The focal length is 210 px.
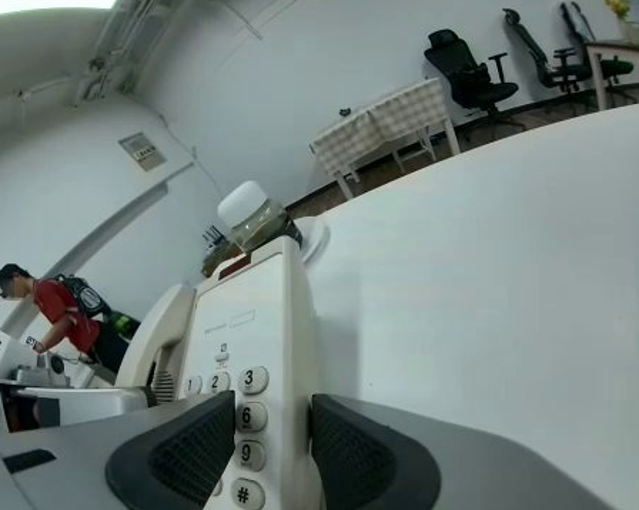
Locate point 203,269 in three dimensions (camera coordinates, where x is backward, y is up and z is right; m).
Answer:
(-2.476, -0.162, -1.463)

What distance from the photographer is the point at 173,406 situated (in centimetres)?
6.0

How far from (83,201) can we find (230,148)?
195.9 centimetres

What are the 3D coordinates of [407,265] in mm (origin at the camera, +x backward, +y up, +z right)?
(-179, -8, 73)

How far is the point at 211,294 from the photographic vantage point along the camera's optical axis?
0.152 metres

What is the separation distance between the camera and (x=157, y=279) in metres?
1.915

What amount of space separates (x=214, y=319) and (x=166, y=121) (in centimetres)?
378.1

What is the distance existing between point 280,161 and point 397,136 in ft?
5.795

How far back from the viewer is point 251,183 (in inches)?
9.71

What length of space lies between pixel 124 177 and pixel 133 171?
0.476 ft

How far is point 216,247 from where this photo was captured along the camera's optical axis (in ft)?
8.877

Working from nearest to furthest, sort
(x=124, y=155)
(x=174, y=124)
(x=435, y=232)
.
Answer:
1. (x=435, y=232)
2. (x=124, y=155)
3. (x=174, y=124)

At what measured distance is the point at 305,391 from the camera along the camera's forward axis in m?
0.096

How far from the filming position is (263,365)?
0.321 ft

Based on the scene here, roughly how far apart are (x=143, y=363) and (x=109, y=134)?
3255mm

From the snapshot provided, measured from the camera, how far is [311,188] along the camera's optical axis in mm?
3008

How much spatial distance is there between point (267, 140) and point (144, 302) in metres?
2.456

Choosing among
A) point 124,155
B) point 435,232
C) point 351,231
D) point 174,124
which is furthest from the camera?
point 174,124

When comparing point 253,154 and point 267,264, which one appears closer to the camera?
point 267,264

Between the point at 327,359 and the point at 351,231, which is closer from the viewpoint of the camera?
the point at 327,359

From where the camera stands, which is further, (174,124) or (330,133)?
(174,124)

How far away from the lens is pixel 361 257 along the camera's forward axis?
214mm

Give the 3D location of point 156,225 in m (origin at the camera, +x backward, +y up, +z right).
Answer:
(-2.079, 0.406, -1.862)
